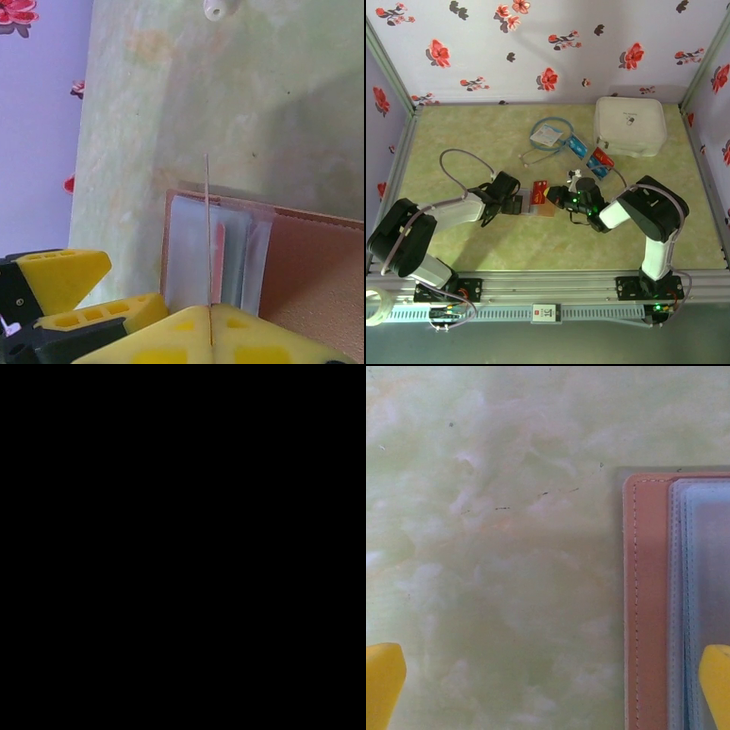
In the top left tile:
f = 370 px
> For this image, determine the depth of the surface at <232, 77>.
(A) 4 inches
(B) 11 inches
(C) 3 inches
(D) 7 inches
(D) 7 inches
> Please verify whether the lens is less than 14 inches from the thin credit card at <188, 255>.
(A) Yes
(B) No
(A) Yes
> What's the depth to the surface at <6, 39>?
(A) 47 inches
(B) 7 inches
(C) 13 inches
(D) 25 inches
(D) 25 inches
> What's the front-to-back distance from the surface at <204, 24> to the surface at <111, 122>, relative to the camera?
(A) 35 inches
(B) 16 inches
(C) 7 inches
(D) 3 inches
(C) 7 inches
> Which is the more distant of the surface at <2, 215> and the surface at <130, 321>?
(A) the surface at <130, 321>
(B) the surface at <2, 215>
(B) the surface at <2, 215>
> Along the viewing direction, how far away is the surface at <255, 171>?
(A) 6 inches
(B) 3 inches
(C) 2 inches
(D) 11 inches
(A) 6 inches
